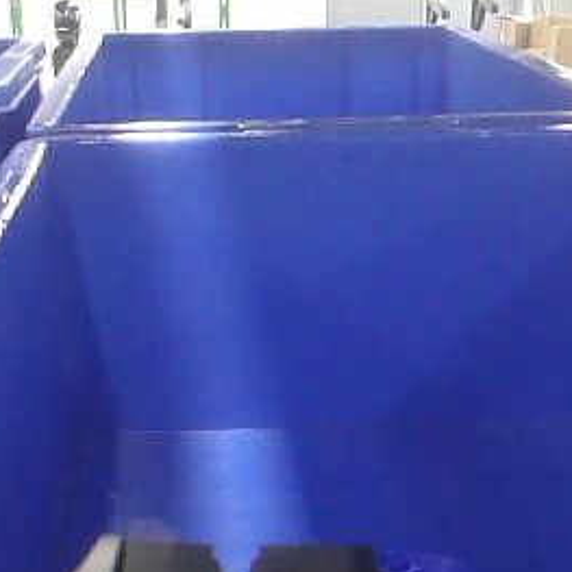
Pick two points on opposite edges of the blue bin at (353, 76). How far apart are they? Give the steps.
Actual size ≈ 33.8 cm
Edges: (56, 84), (565, 71)
Size in the image = √((565 − 56)² + (84 − 71)²) = 509 px
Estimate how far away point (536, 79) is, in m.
0.727
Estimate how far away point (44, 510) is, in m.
0.451
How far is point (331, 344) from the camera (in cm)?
58.9
